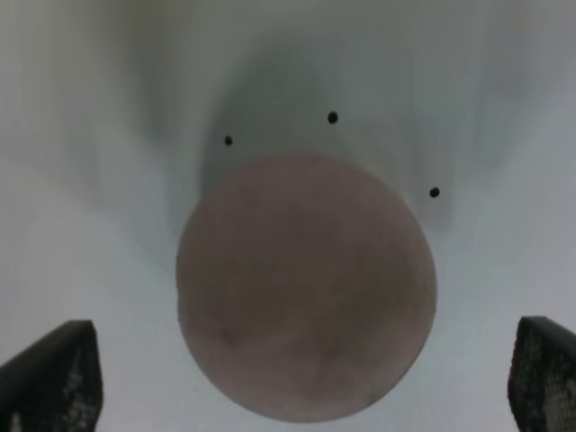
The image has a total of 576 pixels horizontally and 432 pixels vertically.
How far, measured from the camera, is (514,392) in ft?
0.381

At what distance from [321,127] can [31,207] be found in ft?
0.279

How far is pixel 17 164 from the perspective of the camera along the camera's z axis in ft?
0.506

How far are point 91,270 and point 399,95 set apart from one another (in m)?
0.099

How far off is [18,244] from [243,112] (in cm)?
7.6

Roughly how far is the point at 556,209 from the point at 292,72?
78 millimetres

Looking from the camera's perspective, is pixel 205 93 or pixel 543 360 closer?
pixel 543 360

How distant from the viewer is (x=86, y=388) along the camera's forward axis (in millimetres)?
107

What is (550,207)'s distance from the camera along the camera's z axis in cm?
14.6

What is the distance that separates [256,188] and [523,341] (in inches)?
2.52

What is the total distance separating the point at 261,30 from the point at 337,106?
1.08 inches

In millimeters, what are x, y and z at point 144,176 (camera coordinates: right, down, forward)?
(-40, -11, 152)

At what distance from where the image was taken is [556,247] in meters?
0.148

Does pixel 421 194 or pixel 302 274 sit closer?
pixel 302 274

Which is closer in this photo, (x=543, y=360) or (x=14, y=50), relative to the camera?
(x=543, y=360)

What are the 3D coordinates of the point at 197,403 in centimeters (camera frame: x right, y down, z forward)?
(-2.8, 5.7, 16.8)

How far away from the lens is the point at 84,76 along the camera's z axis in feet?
0.482

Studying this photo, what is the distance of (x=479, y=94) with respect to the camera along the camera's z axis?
0.140 meters

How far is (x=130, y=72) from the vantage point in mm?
146

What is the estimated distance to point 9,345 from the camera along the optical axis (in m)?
0.168

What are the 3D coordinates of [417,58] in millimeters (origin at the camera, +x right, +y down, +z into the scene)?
(32, -40, 140)
